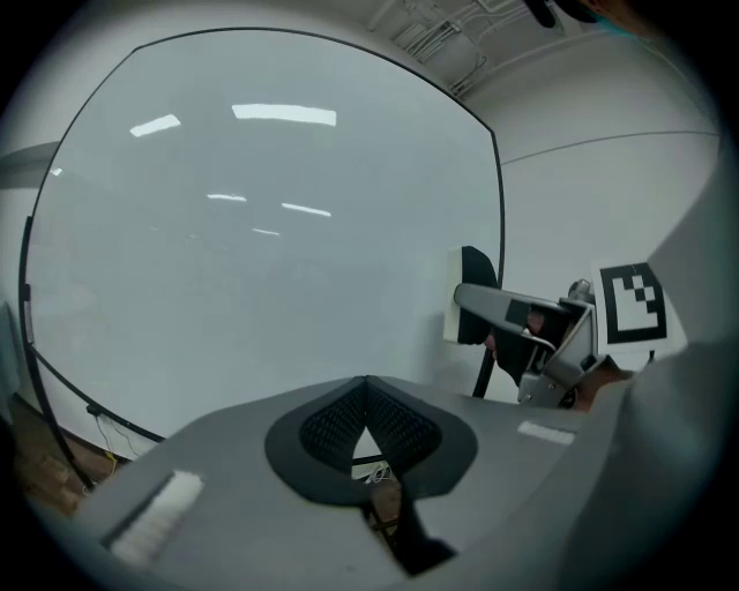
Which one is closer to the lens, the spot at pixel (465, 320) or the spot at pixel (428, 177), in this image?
Looking at the spot at pixel (465, 320) and the spot at pixel (428, 177), the camera sits closer to the spot at pixel (465, 320).
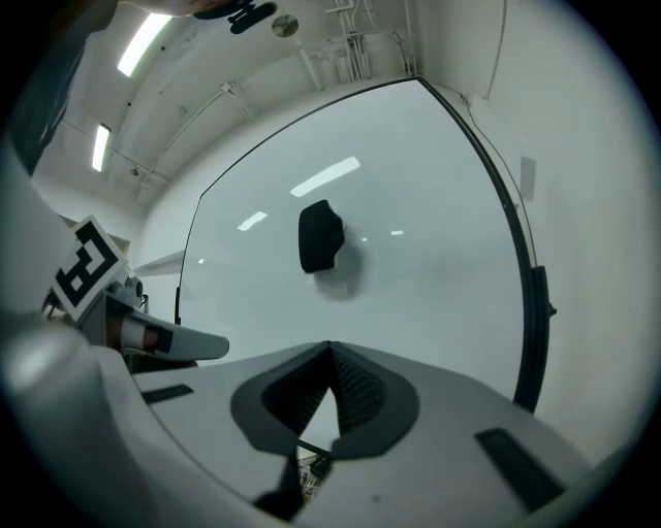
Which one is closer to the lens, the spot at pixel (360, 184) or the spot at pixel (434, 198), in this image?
Looking at the spot at pixel (360, 184) and the spot at pixel (434, 198), the camera sits closer to the spot at pixel (434, 198).
